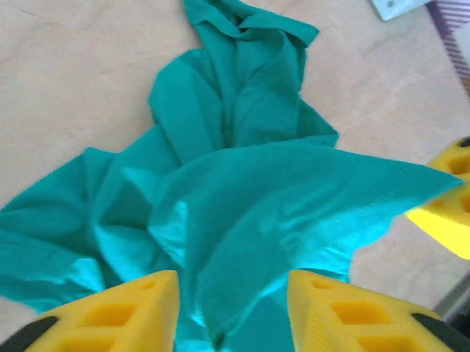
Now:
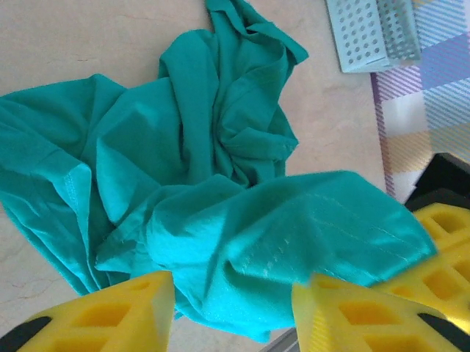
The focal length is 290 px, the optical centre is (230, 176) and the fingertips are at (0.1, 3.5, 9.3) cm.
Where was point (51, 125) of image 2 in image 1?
[52, 221]
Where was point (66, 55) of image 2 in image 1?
[57, 137]
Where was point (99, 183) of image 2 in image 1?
[114, 266]
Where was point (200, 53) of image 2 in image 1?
[186, 83]
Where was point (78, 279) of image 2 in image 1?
out of view
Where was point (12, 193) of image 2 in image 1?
[33, 298]
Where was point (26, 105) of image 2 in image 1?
[27, 207]
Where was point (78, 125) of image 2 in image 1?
[78, 210]
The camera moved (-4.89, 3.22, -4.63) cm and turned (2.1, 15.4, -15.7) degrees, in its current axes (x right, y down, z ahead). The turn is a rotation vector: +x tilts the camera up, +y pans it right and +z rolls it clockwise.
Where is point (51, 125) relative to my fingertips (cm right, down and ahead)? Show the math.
Same point in image 1: (52, 221)
Lens distortion: small
Without the rotation = (52, 221) rotated by (-2.1, -15.4, 15.7) degrees = (-90, 169)
Disparity in x = -90 − 51 = -141 px
Pixels from centre = -90 − 230 = -320 px
Depth = (focal length × move right − pixels from centre × move ahead) ÷ disparity = (290 × (-4.89) − (-320) × (-4.63)) ÷ (-141) = (-1418.1 − 1481.6) ÷ (-141) = -2899.7 ÷ (-141) = 20.6 cm
Right of the camera ≈ -13.0 cm
Down from the camera ≈ -3.7 cm
Offset = (right, down, depth) − fingertips = (-13.0, -3.7, 20.6) − (0.1, 3.5, 9.3) = (-13.1, -7.2, 11.3) cm
Would the fingertips close on that exact spot? no
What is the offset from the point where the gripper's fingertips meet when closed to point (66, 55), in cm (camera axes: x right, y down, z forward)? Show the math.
Same point in image 1: (57, 137)
Lens distortion: small
Without the rotation = (57, 137) rotated by (-2.1, -15.4, 15.7) degrees = (-48, 73)
Disparity in x = -48 − 66 = -114 px
Pixels from centre = -48 − 230 = -278 px
Depth = (focal length × move right − pixels from centre × move ahead) ÷ disparity = (290 × (-4.89) − (-278) × (-4.63)) ÷ (-114) = (-1418.1 − 1287.14) ÷ (-114) = -2705.24 ÷ (-114) = 23.7 cm
Right of the camera ≈ -13.6 cm
Down from the camera ≈ -10.2 cm
Offset = (right, down, depth) − fingertips = (-13.6, -10.2, 23.7) − (0.1, 3.5, 9.3) = (-13.7, -13.7, 14.4) cm
Would the fingertips close on that exact spot? no
